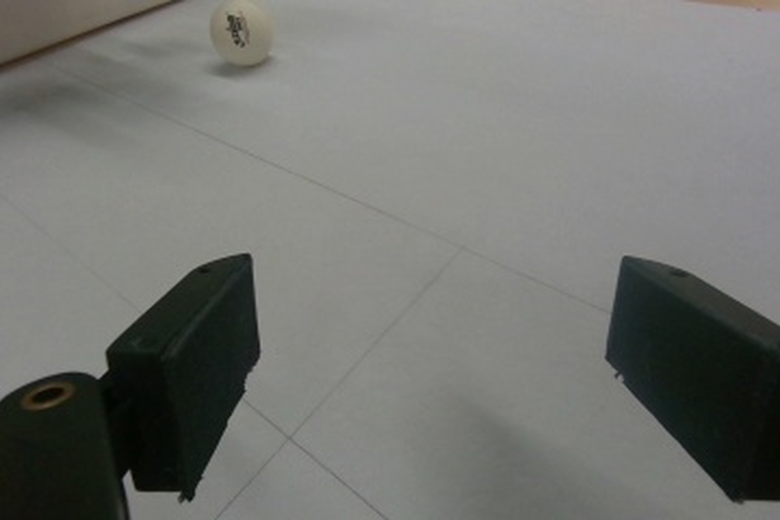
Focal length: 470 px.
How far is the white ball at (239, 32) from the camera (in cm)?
29.0
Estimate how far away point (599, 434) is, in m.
0.130
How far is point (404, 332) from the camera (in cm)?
15.8
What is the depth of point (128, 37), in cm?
37.4
